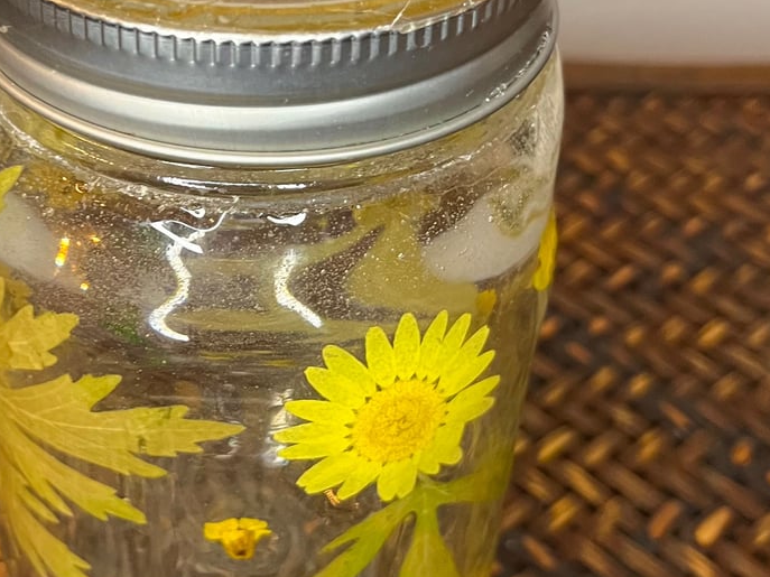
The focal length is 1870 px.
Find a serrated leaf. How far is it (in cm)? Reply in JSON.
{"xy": [52, 410], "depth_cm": 30.5}
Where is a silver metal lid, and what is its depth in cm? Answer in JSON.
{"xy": [260, 39], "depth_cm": 25.6}
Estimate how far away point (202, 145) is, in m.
0.27
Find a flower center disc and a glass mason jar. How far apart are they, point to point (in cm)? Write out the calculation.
Flower center disc: at (397, 421), depth ≈ 29.5 cm
Glass mason jar: at (251, 231), depth ≈ 28.2 cm
Offset across the image ≈ 3.8 cm
Depth offset = 29.5 - 28.2 = 1.3 cm
Total distance = sqrt(offset across the image^2 + depth offset^2) = sqrt(3.8^2 + 1.3^2) = 4.0 cm
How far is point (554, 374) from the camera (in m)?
0.39
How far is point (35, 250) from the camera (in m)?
0.30
